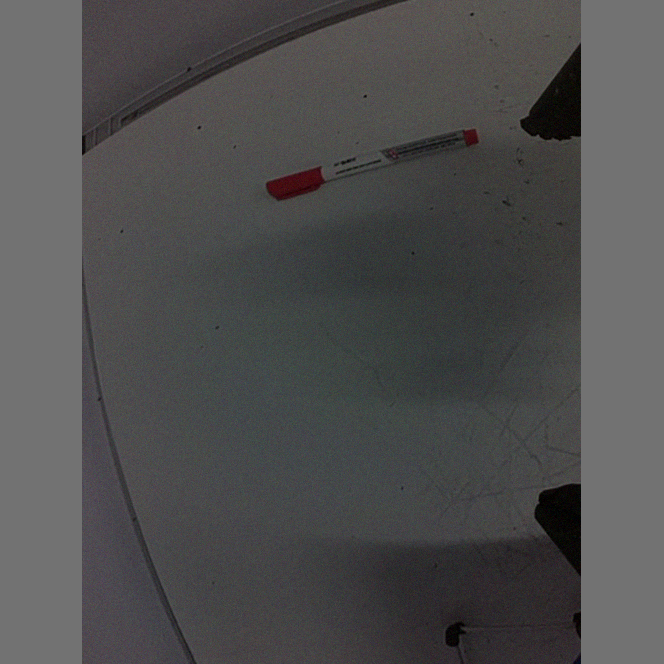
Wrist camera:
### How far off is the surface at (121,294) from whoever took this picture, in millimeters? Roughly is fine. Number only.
373

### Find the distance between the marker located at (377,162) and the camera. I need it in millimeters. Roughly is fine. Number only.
251

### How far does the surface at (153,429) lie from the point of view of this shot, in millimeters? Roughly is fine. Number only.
377

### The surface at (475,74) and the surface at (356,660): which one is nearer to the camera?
surface at (475,74)

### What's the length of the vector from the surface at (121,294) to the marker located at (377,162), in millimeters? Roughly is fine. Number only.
269

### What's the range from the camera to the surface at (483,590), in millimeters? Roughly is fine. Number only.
258

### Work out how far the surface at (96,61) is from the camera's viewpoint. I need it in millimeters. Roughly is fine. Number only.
278

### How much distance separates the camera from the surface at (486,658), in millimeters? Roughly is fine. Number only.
264

